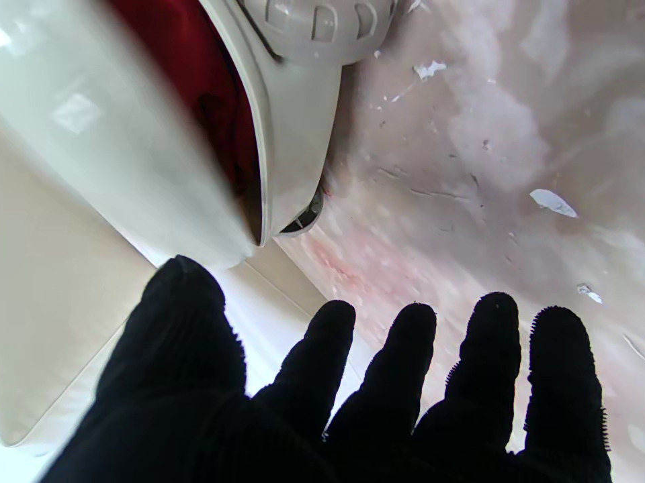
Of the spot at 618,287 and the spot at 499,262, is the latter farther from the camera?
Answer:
Yep.
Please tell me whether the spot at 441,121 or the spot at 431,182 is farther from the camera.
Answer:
The spot at 431,182.
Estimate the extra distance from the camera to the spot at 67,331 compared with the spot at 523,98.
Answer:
~29.3 cm.
